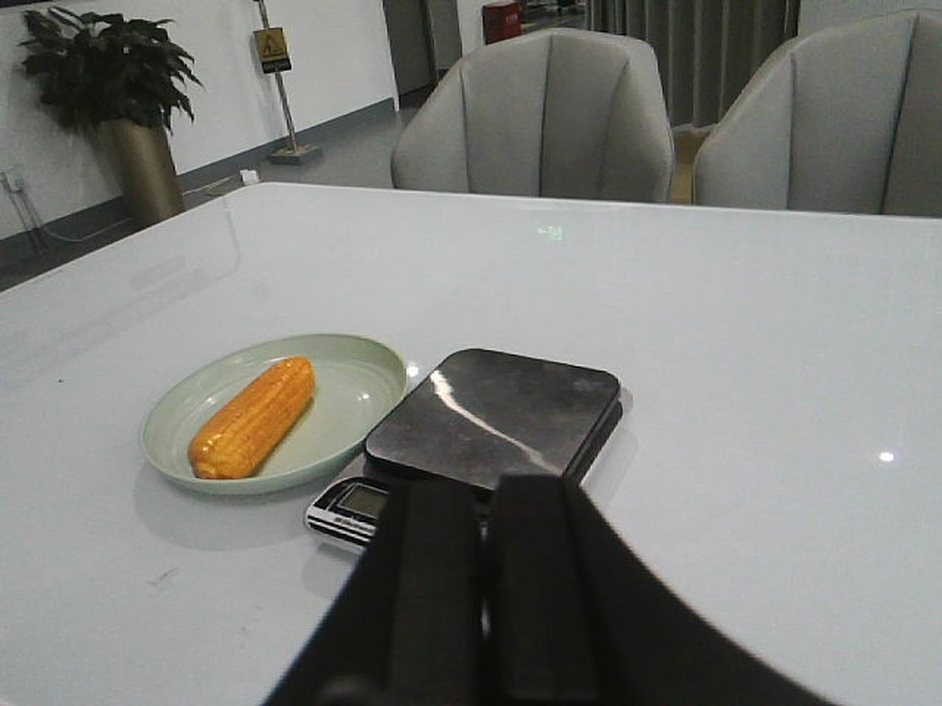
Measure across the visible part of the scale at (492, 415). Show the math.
Physical size ≈ 20.8 cm
Opposite edges: (322, 492), (615, 378)
Size in the image = √((615 − 322)² + (492 − 378)²) = 314 px
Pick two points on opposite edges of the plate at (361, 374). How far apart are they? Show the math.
Physical size ≈ 19.2 cm
Opposite edges: (146, 458), (405, 372)
Size in the image = √((405 − 146)² + (458 − 372)²) = 273 px
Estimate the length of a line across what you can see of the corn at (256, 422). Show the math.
Physical size ≈ 4.5 cm
Opposite edges: (232, 398), (277, 443)
Size in the image = √((277 − 232)² + (443 − 398)²) = 64 px
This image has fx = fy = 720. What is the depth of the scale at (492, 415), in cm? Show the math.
Distance from the camera = focal length × physical size ÷ size in the image = 720 × 20.8 ÷ 314 = 47.7 cm
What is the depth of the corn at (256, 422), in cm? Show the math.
Distance from the camera = focal length × physical size ÷ size in the image = 720 × 4.5 ÷ 64 = 50.6 cm
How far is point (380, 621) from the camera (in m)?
0.080
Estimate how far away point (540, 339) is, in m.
0.640
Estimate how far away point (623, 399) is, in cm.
52.1
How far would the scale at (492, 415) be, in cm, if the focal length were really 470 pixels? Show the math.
Distance from the camera = focal length × physical size ÷ size in the image = 470 × 20.8 ÷ 314 = 31.1 cm
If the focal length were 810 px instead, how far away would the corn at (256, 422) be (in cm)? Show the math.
Distance from the camera = focal length × physical size ÷ size in the image = 810 × 4.5 ÷ 64 = 57.0 cm
